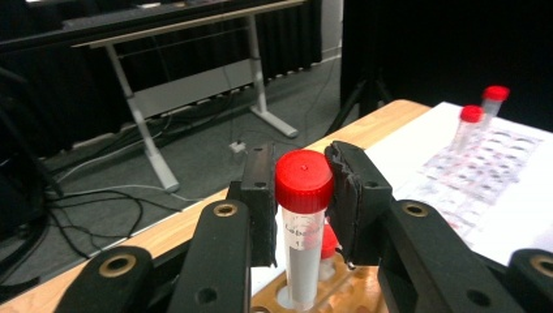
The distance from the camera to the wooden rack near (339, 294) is 0.27 m.
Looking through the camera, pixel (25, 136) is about 1.58 m away.
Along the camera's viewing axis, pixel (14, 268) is 1.09 m out.
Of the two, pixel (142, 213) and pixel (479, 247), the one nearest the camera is pixel (479, 247).
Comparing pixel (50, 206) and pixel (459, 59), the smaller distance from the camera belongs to pixel (459, 59).
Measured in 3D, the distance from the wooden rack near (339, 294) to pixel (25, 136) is 1.99 m.
